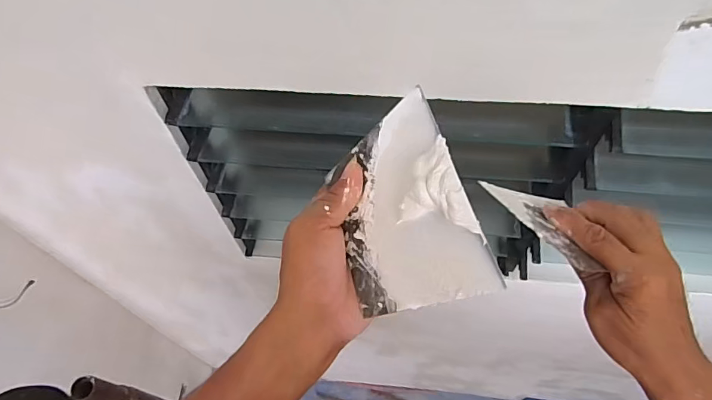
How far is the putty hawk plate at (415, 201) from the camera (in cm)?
29.5
